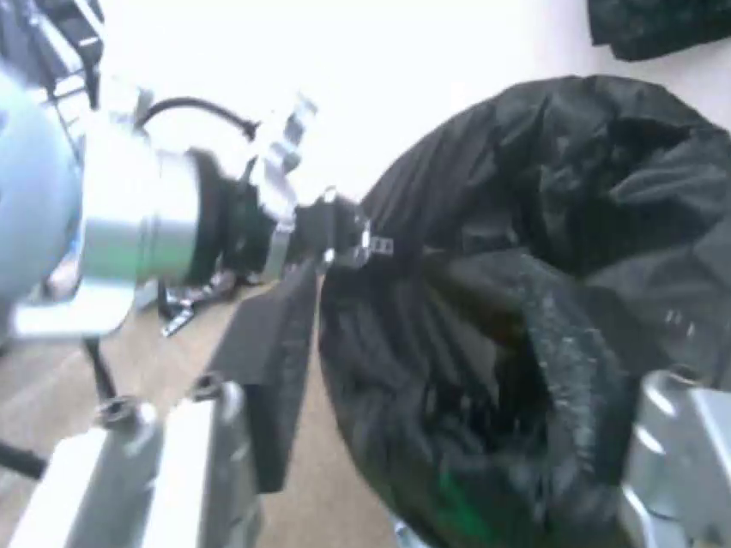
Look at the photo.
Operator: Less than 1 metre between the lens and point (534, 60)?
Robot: Yep
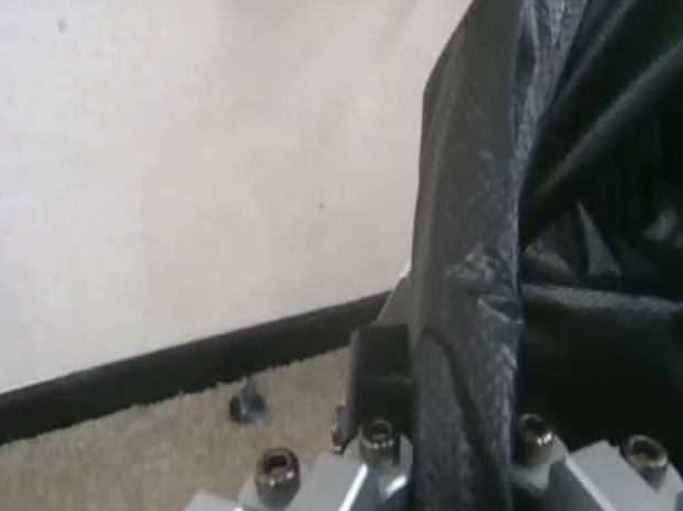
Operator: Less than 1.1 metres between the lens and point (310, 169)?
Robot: Yep
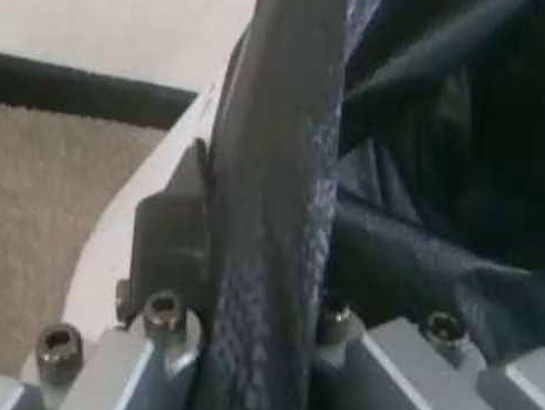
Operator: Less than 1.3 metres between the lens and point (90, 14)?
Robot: Yep
